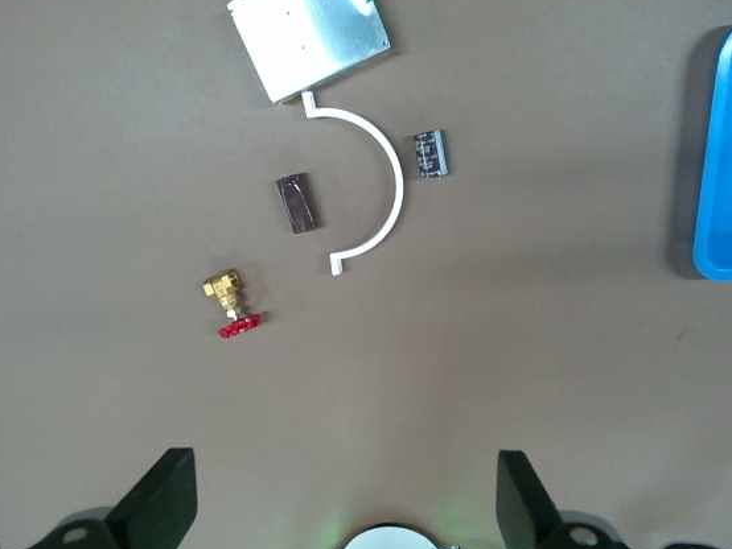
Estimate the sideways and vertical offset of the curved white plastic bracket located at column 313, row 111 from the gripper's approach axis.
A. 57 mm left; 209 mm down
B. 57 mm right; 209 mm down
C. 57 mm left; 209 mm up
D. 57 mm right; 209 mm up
C
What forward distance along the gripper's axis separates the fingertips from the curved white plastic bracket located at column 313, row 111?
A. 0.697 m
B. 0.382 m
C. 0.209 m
B
